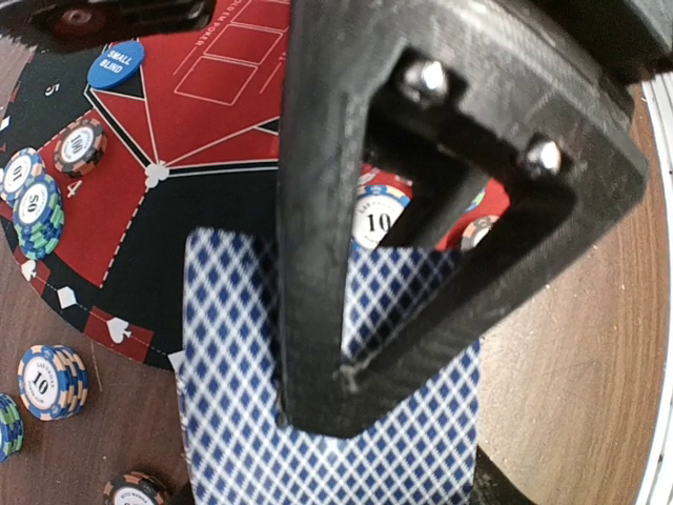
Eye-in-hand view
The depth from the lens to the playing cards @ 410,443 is 6.5 centimetres.
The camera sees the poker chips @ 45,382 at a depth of 13.1 centimetres.
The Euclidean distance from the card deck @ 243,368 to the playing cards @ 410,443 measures 3.7 centimetres.
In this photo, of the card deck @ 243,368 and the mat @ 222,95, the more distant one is the mat.
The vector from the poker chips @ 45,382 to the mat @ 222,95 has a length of 19.3 centimetres.
